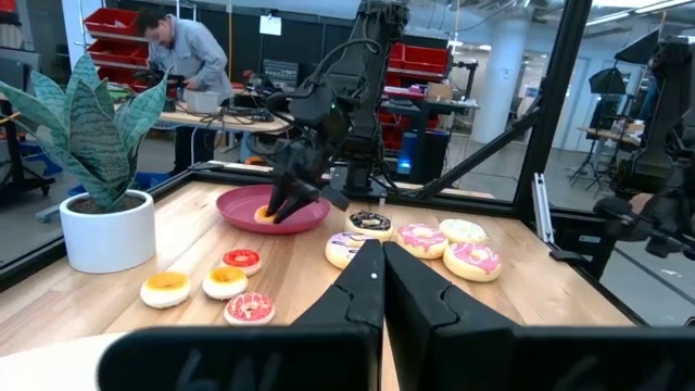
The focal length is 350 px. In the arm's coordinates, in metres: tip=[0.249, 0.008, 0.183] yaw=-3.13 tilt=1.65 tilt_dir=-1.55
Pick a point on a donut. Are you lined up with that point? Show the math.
Donut: at (471, 261)
Going straight down, the gripper lands: below the picture
Error right in the picture ≈ 0.178 m
Error up in the picture ≈ 0.350 m
Picture right, in the arm's axes = (cos(yaw), sin(yaw)) = (cos(-3.13), sin(-3.13)) = (-1.000, -0.012)
Picture up, in the arm's axes = (-sin(yaw), cos(yaw)) = (0.012, -1.000)
Move = error right × picture right + error up × picture up = 0.178 × (-1.000, -0.012) + 0.350 × (0.012, -1.000) = (-0.174, -0.352) m
Goal = tip + move = (0.249, 0.008) + (-0.174, -0.352) = (0.075, -0.344) m
Length of the move = √((-0.174)² + (-0.352)²) = 0.393 m
Lined up (within 0.02 m)? 0.393 ≥ 0.02, so no
